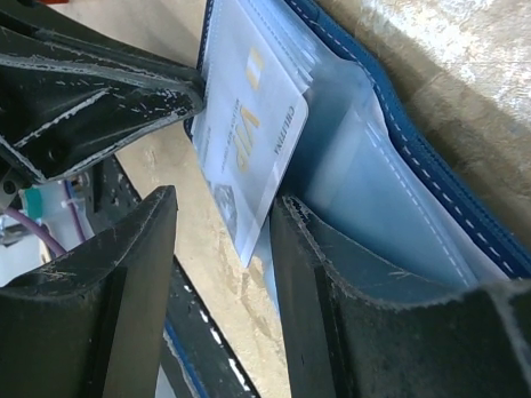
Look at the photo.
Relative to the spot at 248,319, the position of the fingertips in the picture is higher.
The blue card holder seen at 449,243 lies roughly 7.6 cm from the fingertips.
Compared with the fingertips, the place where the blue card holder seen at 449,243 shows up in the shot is lower.
